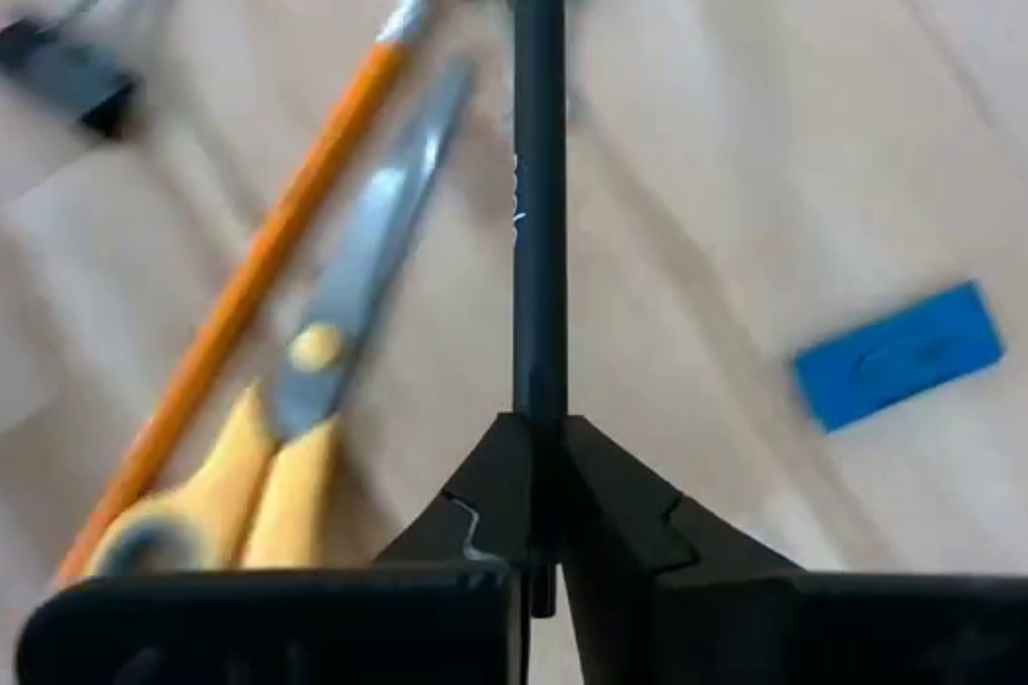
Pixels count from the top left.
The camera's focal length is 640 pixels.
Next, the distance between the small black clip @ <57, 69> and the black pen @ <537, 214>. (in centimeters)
13.4 cm
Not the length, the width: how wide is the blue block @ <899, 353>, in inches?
0.8 in
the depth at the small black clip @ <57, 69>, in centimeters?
15.4 cm
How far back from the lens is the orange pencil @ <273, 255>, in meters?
0.154 m
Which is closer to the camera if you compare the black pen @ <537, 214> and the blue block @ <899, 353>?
the black pen
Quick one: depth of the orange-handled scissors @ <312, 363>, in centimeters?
15.2 cm
